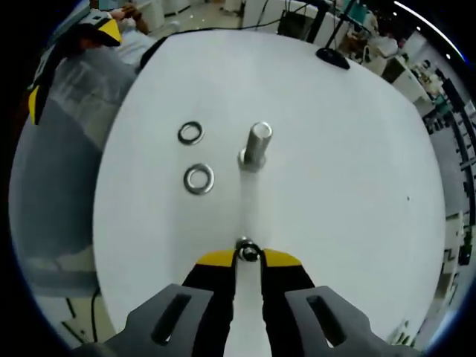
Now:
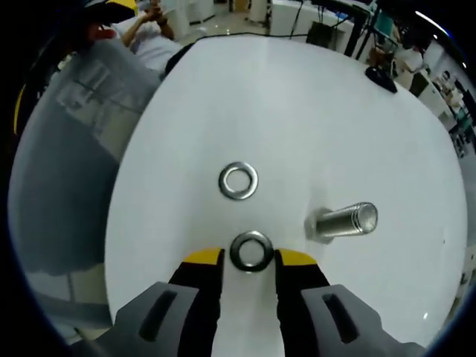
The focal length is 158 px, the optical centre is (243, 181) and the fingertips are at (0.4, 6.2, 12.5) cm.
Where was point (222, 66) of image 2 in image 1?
[188, 59]
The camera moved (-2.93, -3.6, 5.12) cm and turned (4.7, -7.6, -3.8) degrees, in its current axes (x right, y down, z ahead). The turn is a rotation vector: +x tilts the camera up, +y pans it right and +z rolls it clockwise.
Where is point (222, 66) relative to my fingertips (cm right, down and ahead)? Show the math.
Same point in image 1: (188, 59)
Lens distortion: too large to triangulate
Depth: about 20.9 cm
Right of the camera: about -3.4 cm
Down from the camera: about -19.0 cm
From the fingertips = (right, down, depth) - fingertips = (-3.4, -19.0, 20.9) - (0.4, 6.2, 12.5) = (-3.8, -25.2, 8.4) cm
Between the fingers? no
